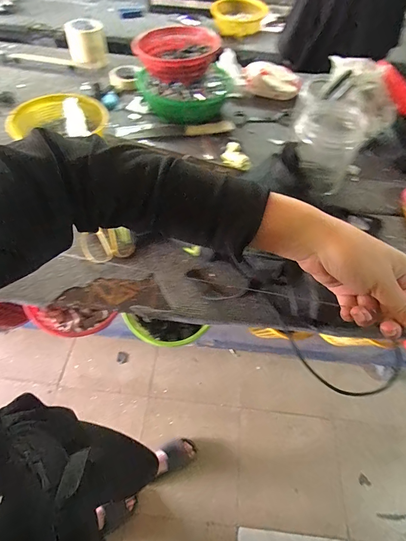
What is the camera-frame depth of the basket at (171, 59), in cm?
73.4
